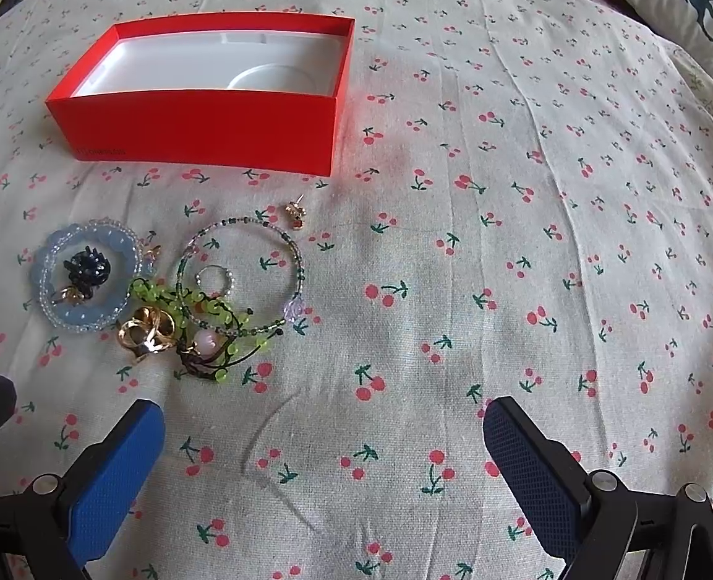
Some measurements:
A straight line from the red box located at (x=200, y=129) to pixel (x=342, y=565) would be 8.2 inches long.
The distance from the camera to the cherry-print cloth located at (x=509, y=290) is 6.9 inches.
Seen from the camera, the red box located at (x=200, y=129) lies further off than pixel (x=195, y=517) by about 2.6 inches.
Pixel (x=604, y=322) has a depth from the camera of 6.8 inches.
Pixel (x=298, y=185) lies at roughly 7.9 inches from the camera.
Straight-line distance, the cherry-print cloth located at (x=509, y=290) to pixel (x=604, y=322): 2.4 inches.
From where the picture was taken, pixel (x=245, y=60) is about 7.7 inches away.
